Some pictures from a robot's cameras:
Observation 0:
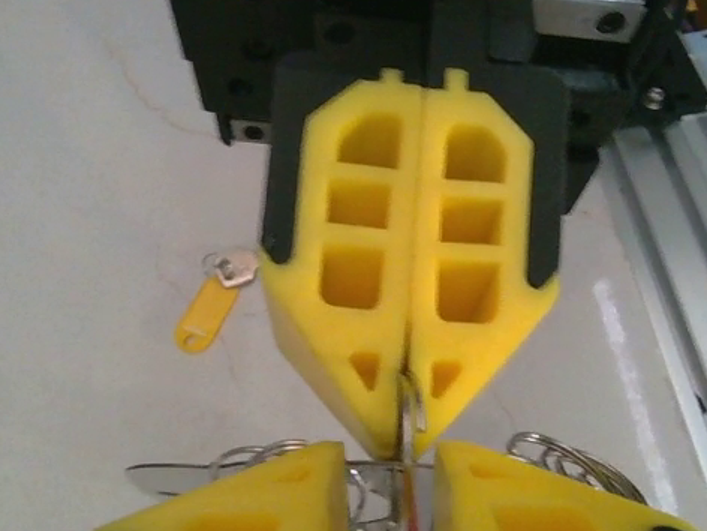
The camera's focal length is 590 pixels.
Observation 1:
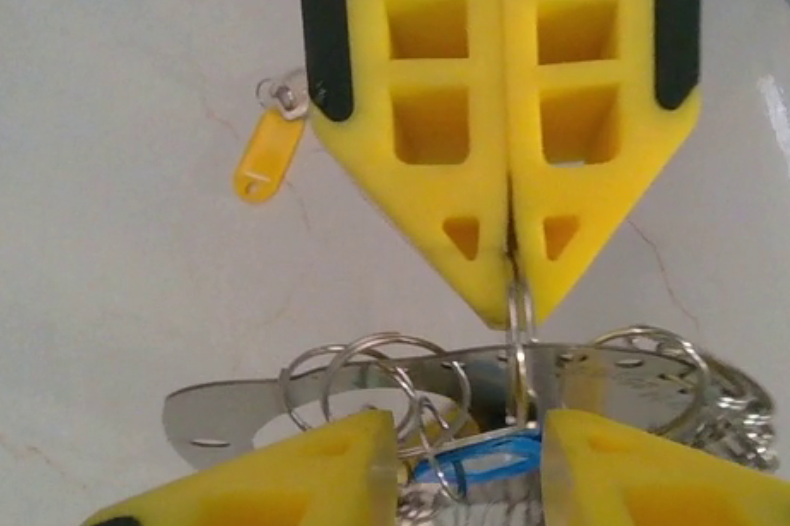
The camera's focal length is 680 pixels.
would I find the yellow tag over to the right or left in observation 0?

Left.

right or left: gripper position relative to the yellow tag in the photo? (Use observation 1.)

Right.

